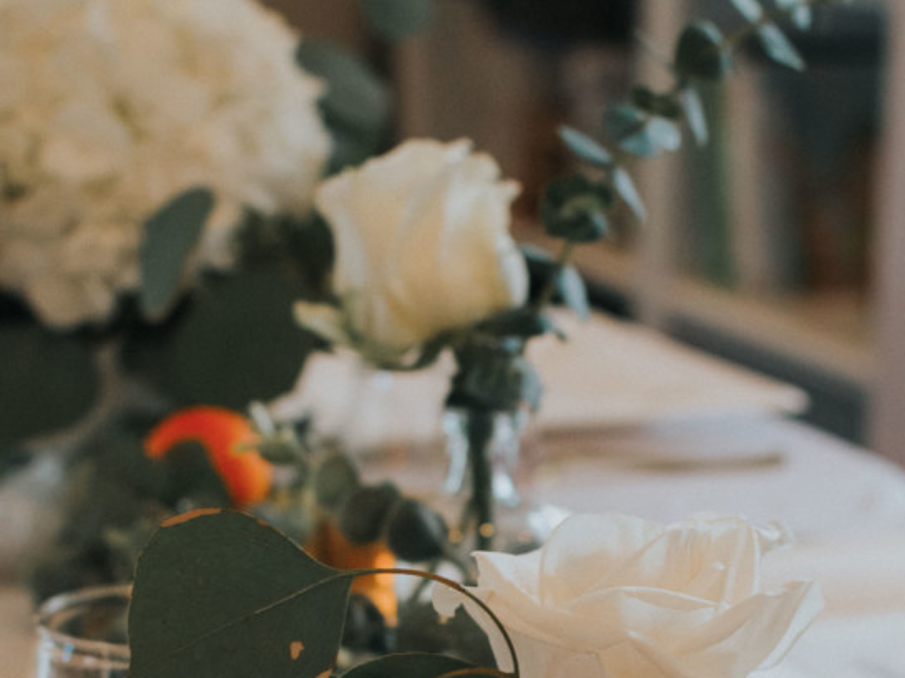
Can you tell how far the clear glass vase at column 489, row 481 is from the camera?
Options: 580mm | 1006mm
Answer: 1006mm
